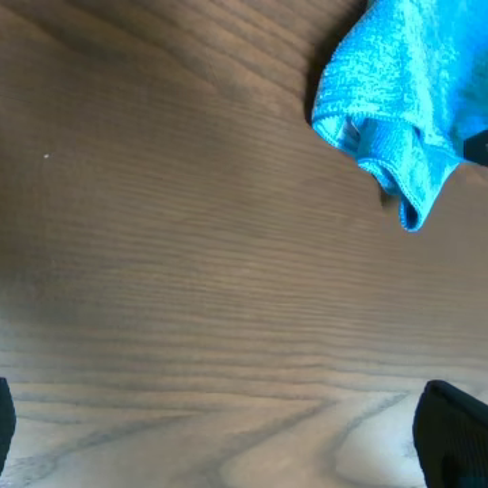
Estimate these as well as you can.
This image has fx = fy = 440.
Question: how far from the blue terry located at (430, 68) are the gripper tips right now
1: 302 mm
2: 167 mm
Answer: 1

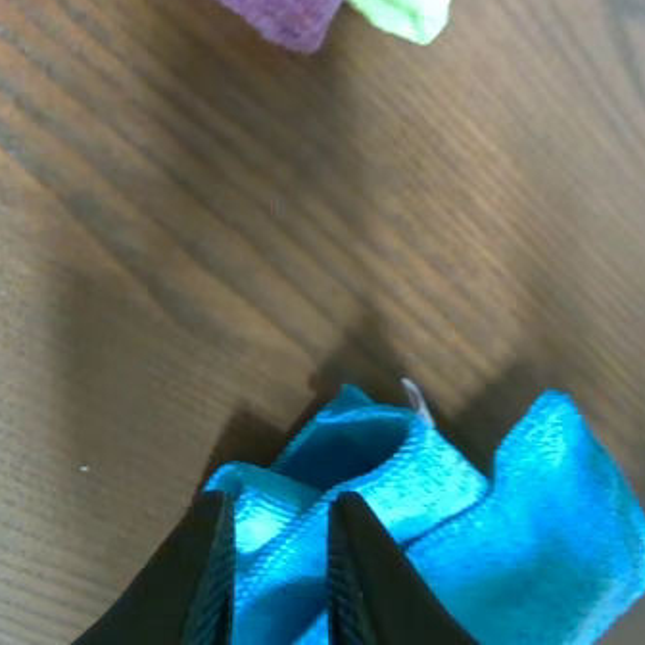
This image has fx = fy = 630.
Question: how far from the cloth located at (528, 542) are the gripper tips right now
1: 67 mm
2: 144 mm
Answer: 2

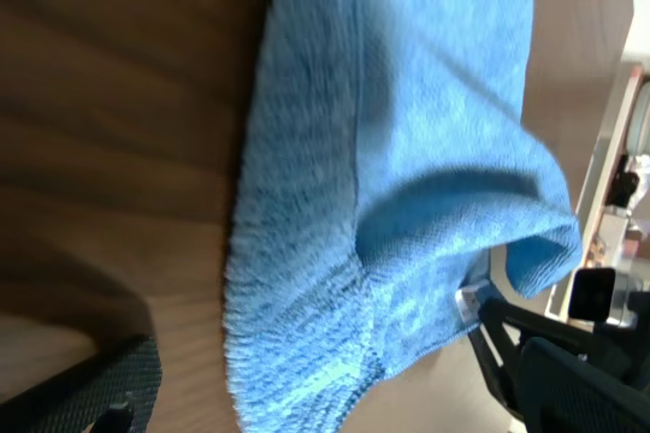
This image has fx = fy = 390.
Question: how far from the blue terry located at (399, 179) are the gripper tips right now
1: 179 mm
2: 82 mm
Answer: 2

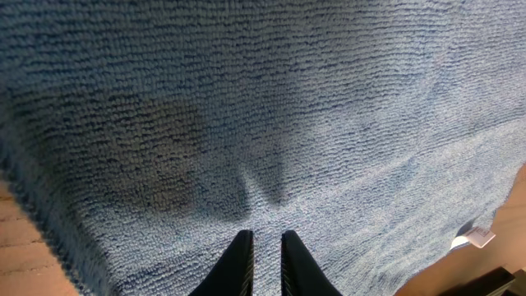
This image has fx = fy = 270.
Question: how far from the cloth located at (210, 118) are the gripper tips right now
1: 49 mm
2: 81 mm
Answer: 1

